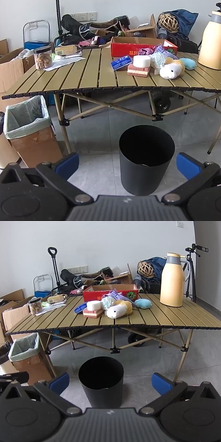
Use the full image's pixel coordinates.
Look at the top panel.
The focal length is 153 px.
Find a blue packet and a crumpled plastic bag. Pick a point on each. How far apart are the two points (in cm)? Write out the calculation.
Blue packet: at (121, 62), depth ≈ 53.2 cm
Crumpled plastic bag: at (158, 58), depth ≈ 50.0 cm
Difference across the image ≈ 13.0 cm
Depth difference = 53.2 - 50.0 = 3.2 cm
Total distance = √(difference across the image² + depth difference²) = √(13.0² + 3.2²) = 13.4 cm
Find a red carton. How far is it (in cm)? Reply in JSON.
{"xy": [129, 49], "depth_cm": 68.2}
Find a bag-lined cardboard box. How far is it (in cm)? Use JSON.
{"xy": [27, 119], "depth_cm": 69.0}
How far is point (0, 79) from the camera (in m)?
0.75
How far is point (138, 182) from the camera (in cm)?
57.0
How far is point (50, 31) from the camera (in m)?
1.15
